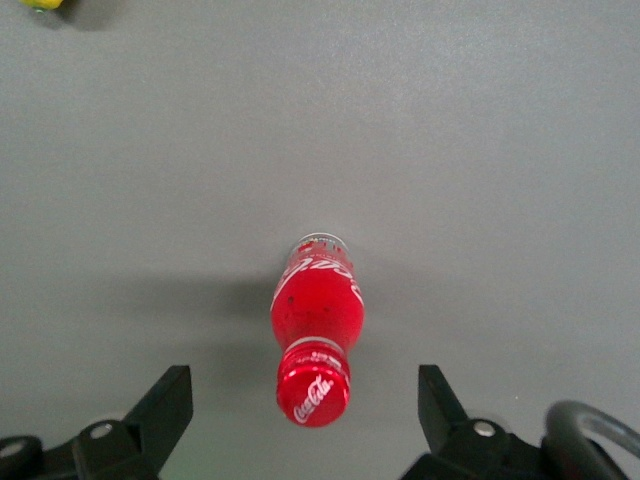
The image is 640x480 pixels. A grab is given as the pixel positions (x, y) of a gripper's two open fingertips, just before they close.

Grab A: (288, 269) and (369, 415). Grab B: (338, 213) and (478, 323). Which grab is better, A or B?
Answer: A

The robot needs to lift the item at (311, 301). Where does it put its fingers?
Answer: [[248, 352], [374, 323]]

